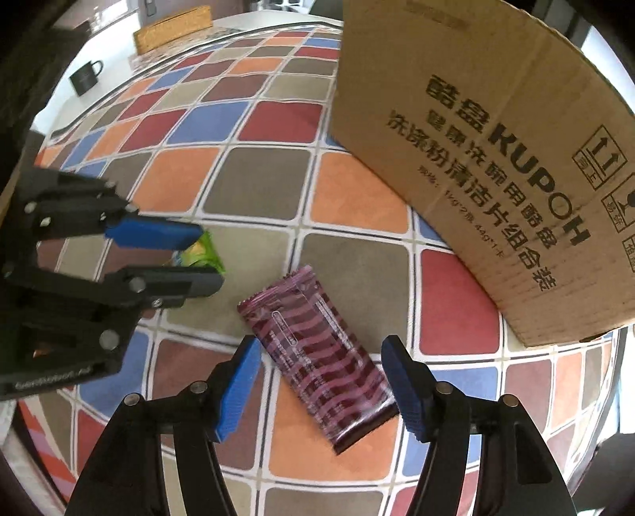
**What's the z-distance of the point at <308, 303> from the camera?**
roughly 12.7 cm

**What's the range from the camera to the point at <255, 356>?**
roughly 10.6 cm

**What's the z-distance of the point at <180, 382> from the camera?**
roughly 11.2 cm

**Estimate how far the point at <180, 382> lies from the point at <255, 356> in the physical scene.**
roughly 5.5 cm

